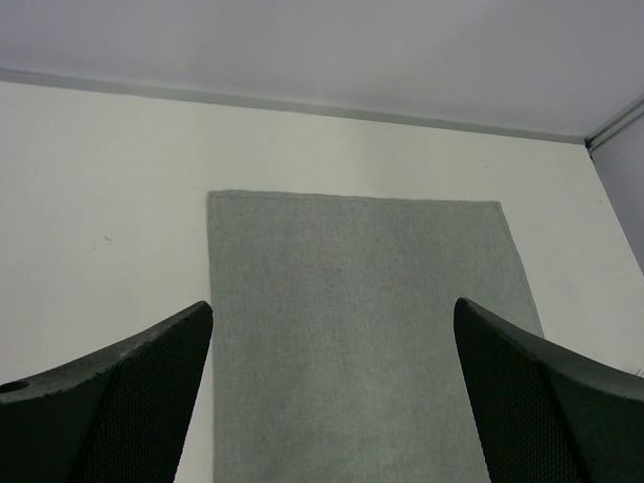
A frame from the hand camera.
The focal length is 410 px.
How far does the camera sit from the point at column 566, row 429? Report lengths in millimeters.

The point at column 566, row 429 sits about 72 millimeters away.

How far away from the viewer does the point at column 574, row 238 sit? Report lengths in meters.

Looks like 0.735 meters.

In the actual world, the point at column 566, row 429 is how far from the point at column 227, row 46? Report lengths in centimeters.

Close to 59.5 centimeters.

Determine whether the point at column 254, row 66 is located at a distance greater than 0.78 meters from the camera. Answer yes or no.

no

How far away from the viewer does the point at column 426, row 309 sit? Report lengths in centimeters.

I'd estimate 58.5 centimeters.

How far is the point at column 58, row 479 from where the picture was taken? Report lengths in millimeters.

Depth: 69 millimeters.

